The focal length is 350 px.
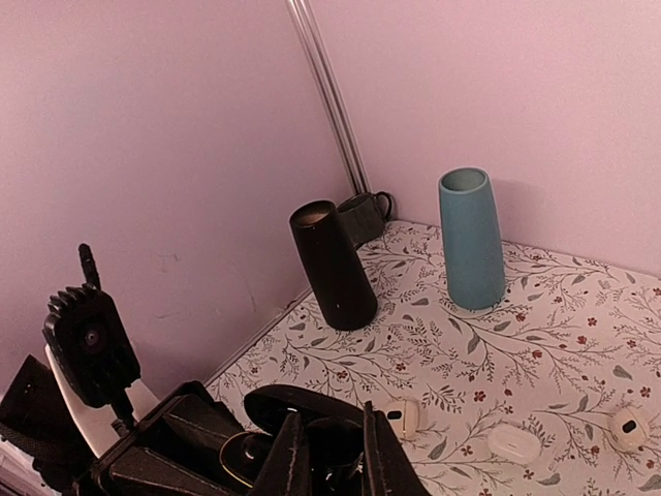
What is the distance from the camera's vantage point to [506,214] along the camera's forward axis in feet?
1.979

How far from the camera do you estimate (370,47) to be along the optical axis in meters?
0.588

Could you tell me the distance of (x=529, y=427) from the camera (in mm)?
347

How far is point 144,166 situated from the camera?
50.6cm

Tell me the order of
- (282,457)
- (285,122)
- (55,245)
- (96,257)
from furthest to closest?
1. (285,122)
2. (96,257)
3. (55,245)
4. (282,457)

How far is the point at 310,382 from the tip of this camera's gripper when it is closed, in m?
0.462

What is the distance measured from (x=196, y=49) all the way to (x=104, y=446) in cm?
59.6

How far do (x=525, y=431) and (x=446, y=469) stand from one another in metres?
0.103

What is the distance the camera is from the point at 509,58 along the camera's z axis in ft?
1.419

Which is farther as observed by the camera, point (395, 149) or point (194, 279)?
point (395, 149)

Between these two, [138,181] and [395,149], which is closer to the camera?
[138,181]

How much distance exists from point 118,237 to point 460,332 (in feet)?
1.845

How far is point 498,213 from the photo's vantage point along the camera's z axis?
616 mm

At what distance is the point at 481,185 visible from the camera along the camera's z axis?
417mm

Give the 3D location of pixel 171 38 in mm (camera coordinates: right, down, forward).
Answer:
(-268, -348, 479)

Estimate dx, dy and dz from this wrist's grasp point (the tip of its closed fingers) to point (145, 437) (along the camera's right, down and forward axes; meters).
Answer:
(-0.093, 0.041, 0.045)

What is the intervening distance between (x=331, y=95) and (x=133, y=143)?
1.366 ft

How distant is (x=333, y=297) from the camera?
1.807 ft

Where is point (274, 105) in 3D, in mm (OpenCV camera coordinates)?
(-113, -274, 648)

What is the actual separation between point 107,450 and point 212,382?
1.676 feet

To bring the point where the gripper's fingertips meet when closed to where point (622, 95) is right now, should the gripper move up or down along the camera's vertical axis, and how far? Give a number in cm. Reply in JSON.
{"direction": "up", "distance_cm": 26.0}

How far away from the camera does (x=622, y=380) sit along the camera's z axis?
33.1 centimetres

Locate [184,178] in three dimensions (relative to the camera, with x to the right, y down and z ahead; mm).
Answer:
(-253, -116, 561)

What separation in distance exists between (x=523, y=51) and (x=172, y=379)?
824 millimetres

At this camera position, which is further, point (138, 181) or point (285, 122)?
point (285, 122)

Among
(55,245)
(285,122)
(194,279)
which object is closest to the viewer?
(55,245)

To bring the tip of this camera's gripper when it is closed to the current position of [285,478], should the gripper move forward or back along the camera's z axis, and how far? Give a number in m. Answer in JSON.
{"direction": "back", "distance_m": 0.033}
